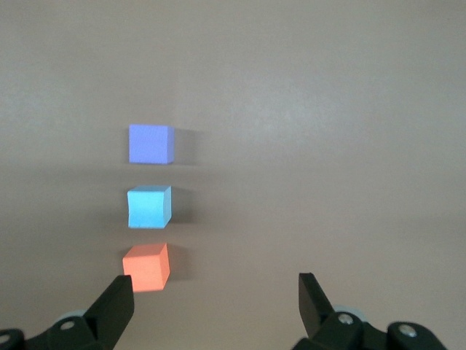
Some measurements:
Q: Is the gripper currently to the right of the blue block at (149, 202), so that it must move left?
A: yes
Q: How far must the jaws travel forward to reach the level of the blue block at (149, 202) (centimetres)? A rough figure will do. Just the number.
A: 29
